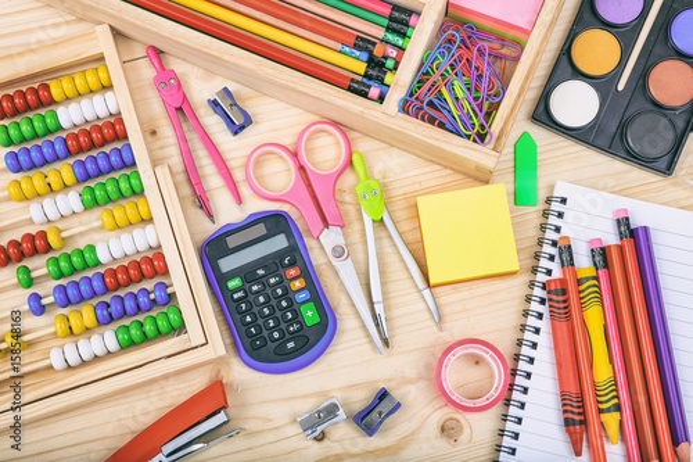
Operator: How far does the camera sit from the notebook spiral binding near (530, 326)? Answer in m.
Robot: About 0.520 metres.
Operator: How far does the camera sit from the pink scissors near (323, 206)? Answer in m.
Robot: About 0.527 metres.
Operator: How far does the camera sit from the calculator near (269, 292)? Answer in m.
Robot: About 0.516 metres.
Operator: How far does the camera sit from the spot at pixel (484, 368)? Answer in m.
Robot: About 0.519 metres.
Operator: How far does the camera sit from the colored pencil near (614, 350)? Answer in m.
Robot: About 0.504 metres.
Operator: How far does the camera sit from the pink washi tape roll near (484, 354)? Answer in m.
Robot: About 0.510 metres.
